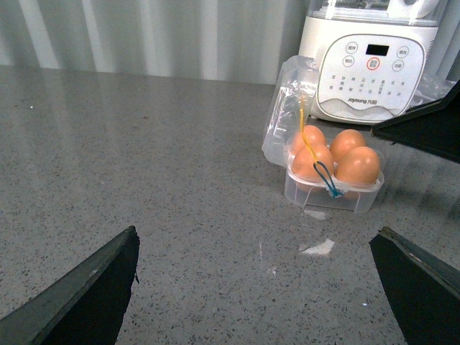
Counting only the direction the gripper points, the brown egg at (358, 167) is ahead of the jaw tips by 17.9 cm.
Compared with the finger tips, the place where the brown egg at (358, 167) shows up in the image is higher.
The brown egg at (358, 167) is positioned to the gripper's right.
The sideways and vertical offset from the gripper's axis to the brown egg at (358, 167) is 12.2 cm right and 6.7 cm down.
